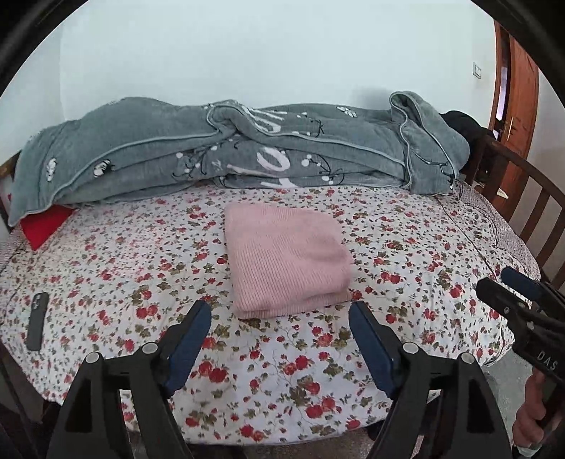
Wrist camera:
1. Is the pink sweater at (287, 260) nearer to the point the photo was taken from than the big grey blanket at (230, 148)? Reply YES or NO.
YES
2. Range to the spot at (185, 196)? (Unit: centimetres)
59.1 cm
3. Camera-to-spot at (427, 167) range? (Unit: centimetres)
61.0 cm
4. Could you check which is nearer to the camera, the spot at (135, 93) or the spot at (128, 271)?
the spot at (128, 271)
5. Compare the depth of the spot at (174, 318) and the spot at (234, 131); which is closer to the camera?
the spot at (174, 318)
